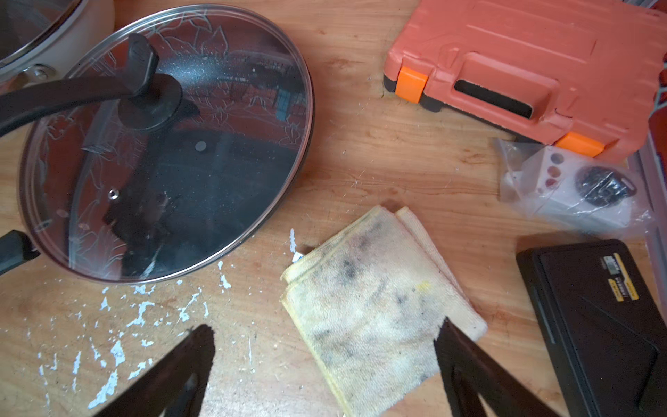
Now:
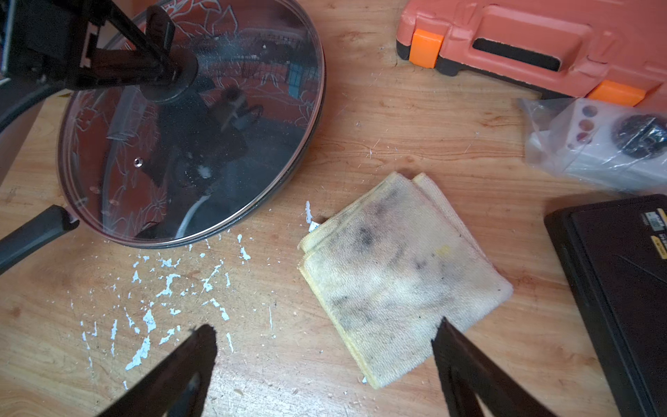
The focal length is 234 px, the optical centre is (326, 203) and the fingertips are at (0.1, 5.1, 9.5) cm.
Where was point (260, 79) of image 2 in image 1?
[248, 102]
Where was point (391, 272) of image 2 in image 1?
[373, 306]
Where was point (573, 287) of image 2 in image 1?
[541, 324]
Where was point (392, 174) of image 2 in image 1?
[376, 207]
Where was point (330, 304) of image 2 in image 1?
[312, 338]
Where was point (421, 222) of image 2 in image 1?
[403, 256]
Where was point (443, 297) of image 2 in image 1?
[422, 333]
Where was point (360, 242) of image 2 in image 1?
[343, 274]
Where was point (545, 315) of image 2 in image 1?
[516, 350]
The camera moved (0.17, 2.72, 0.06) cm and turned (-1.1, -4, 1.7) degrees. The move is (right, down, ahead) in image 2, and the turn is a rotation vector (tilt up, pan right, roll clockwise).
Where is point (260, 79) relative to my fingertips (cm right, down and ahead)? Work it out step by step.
In image 1: (248, 102)
Lens distortion: small, but non-square pixels can throw off triangulation
Depth: about 25.3 cm
Right of the camera: about -7.2 cm
Down from the camera: about -12.4 cm
Offset = (right, down, depth) - fingertips = (-7.2, -12.4, 25.3) - (0.1, 5.1, 9.5) = (-7.3, -17.5, 15.8) cm
If I closed now, would that point be between the fingertips? no
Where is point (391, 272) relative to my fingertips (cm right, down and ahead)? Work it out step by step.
In image 1: (373, 306)
Lens distortion: small, but non-square pixels can throw off triangulation
Depth: about 24.3 cm
Right of the camera: about 6.7 cm
Down from the camera: about 6.8 cm
Offset = (right, down, depth) - fingertips = (6.7, 6.8, 24.3) - (0.1, 5.1, 9.5) = (6.6, 1.7, 14.8) cm
If I closed now, would that point be between the fingertips? no
